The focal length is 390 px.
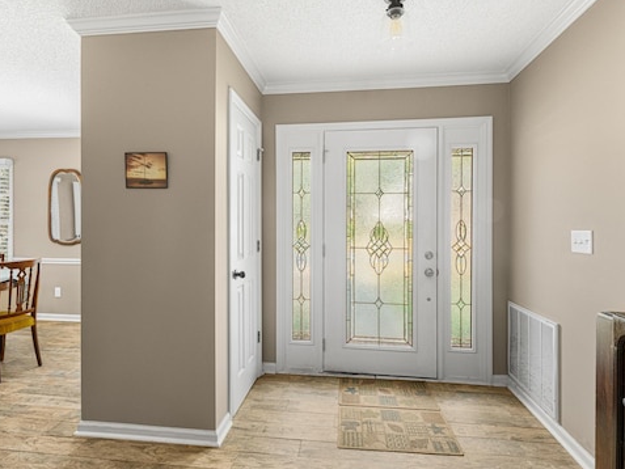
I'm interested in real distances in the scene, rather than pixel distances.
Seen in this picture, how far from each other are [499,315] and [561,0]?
223 cm

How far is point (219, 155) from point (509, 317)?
2.58 m

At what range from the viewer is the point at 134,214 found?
2340mm

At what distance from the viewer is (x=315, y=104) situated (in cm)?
334

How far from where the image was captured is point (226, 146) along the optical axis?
96.1 inches

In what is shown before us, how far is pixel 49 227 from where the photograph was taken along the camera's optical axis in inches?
202

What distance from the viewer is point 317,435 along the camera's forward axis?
244 cm

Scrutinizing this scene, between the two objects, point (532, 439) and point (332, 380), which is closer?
point (532, 439)

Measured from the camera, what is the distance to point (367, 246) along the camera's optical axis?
3340 mm

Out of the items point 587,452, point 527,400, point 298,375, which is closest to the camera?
point 587,452

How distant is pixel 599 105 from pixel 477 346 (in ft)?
6.58

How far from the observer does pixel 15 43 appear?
263 centimetres

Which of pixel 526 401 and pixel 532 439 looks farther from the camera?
pixel 526 401

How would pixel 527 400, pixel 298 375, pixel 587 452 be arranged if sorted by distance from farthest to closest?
pixel 298 375 → pixel 527 400 → pixel 587 452

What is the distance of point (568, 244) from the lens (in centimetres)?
233

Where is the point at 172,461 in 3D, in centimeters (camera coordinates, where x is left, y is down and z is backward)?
(77, 124, -216)

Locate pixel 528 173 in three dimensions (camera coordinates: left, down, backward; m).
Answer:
(-1.57, -0.44, -2.82)

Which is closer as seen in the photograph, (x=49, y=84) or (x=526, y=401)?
(x=526, y=401)

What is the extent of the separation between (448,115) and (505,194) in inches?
31.0

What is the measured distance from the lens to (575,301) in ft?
7.40

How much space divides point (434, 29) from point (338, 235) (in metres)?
1.68

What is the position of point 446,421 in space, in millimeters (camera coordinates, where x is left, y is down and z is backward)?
(-890, 1242, -2629)

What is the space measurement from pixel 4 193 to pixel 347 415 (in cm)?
537
